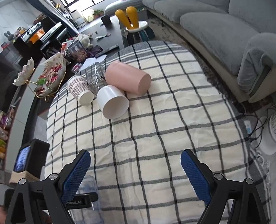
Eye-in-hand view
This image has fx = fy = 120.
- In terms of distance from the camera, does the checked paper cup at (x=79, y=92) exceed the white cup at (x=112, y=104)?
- Yep.
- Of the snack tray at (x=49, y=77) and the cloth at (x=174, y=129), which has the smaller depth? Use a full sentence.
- Depth-wise, of the snack tray at (x=49, y=77) and the cloth at (x=174, y=129), the nearer is the cloth.
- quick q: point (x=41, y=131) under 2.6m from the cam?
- Yep.
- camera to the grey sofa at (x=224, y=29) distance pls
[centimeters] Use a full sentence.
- Relative to the camera, the grey sofa at (x=224, y=29) sits at a depth of 48.4cm.
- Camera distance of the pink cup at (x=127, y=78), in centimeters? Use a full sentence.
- The pink cup at (x=127, y=78) sits 28.4cm from the camera.
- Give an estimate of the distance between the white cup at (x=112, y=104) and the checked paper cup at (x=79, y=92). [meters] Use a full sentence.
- The white cup at (x=112, y=104) and the checked paper cup at (x=79, y=92) sit about 0.133m from each other.
